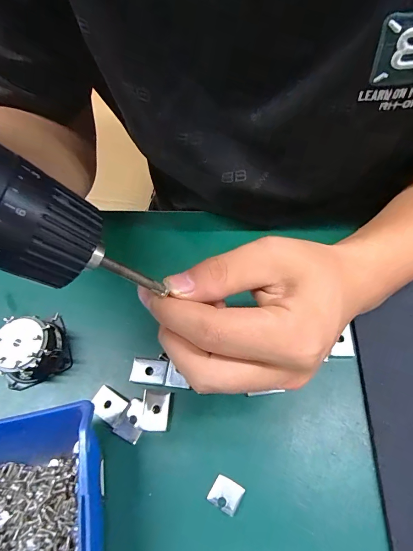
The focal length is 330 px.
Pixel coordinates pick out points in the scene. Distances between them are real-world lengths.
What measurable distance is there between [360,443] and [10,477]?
0.245m

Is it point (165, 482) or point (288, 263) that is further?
point (165, 482)

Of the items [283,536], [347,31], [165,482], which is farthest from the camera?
[165,482]

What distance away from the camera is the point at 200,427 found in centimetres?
24.0

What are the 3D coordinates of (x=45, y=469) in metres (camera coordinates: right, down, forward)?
(-0.114, 0.138, 0.233)

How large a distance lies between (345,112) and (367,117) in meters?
0.014

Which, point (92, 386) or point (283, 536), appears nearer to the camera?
point (283, 536)

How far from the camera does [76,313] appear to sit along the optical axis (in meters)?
0.294

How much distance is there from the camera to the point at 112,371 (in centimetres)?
26.6

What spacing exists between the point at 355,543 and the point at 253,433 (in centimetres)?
8.7

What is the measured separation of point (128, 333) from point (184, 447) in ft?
0.328

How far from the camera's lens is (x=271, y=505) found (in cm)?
21.4

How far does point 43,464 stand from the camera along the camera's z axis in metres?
0.236

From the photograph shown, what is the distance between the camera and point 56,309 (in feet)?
0.967

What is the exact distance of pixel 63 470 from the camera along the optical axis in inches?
8.97

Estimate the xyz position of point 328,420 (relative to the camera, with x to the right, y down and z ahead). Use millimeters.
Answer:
(89, 106, 235)

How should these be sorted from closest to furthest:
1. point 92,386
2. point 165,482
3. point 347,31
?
point 347,31 < point 165,482 < point 92,386

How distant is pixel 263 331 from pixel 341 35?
149 millimetres

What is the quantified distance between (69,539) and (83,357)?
0.121 m

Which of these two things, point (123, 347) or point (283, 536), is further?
point (123, 347)

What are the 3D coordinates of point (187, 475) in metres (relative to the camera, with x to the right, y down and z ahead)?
(-0.013, 0.140, 0.227)

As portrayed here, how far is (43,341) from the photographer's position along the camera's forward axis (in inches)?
10.00

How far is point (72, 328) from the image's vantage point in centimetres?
28.8
